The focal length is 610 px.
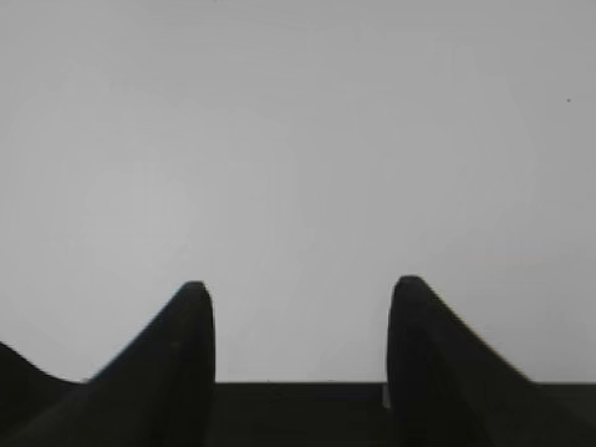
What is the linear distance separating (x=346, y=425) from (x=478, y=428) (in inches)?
10.02

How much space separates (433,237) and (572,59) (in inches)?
5.72

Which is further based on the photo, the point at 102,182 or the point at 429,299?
the point at 102,182

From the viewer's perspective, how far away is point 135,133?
0.353 metres

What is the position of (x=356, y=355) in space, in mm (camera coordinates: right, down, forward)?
(30, 67, 315)

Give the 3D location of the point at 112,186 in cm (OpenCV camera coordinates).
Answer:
(-10.4, -2.1, 34.4)

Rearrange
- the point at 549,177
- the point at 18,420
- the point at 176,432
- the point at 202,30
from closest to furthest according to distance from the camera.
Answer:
the point at 176,432, the point at 18,420, the point at 549,177, the point at 202,30

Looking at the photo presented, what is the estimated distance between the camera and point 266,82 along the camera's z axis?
1.189ft

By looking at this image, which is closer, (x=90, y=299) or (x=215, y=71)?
(x=90, y=299)

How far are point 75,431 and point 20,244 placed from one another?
0.289 meters

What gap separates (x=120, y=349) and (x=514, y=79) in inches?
10.64

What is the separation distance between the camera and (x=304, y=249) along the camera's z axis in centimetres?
33.1

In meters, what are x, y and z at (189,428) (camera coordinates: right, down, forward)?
(-0.017, 0.033, 0.100)

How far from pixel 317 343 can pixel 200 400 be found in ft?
0.698

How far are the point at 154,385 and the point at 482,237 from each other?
27.7 centimetres

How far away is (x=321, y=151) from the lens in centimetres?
34.9

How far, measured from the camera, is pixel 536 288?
32.4 cm

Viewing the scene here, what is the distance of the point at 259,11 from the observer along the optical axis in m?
0.378

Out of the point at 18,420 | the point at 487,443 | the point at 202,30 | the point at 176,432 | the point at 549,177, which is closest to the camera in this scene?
the point at 487,443

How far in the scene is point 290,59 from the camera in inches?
14.46

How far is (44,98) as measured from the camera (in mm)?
361

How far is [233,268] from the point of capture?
329 millimetres

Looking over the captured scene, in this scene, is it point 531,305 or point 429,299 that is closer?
point 429,299
